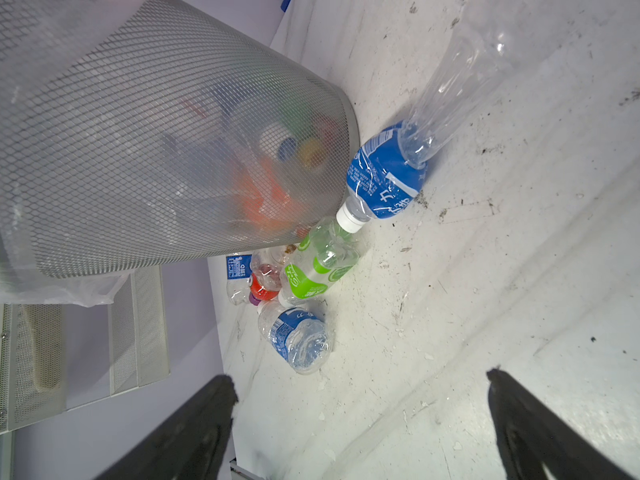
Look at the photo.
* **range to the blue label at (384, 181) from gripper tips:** 17 centimetres.
